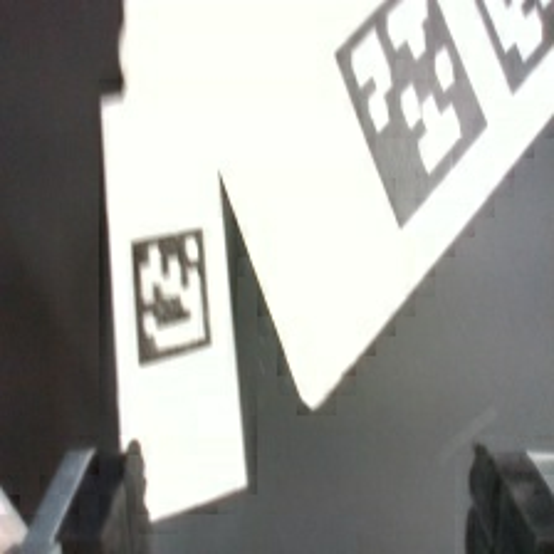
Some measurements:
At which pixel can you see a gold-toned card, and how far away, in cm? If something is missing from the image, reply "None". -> None
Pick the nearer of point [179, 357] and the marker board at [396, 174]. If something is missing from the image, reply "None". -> point [179, 357]
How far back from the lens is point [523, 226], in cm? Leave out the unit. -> 16
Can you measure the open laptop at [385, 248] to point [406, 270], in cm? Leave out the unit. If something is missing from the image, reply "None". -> None
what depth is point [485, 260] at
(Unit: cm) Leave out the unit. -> 15
